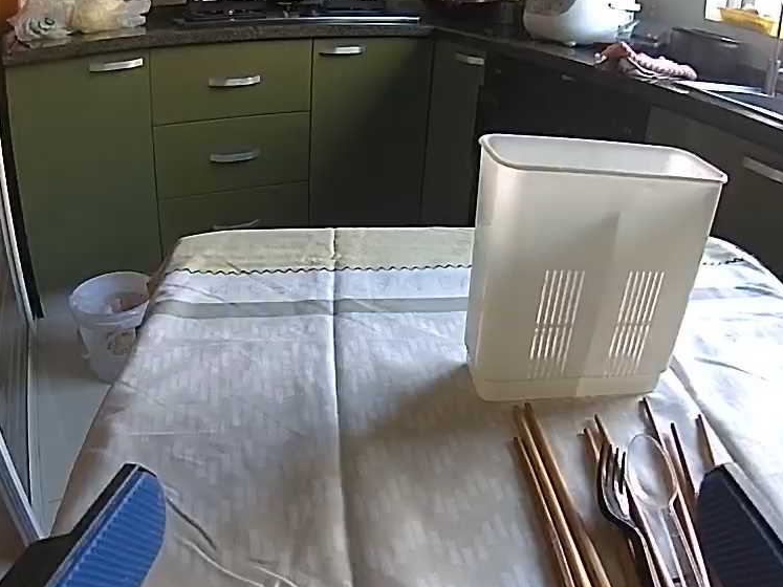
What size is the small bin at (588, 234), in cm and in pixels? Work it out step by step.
True span ~ 16.5 cm
Edges: (584, 395), (604, 141)
Span in pixels = sqrt((604 - 584)**2 + (395 - 141)**2) = 255 px
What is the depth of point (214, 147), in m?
1.73
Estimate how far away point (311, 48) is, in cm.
173.6
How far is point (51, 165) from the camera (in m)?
1.50
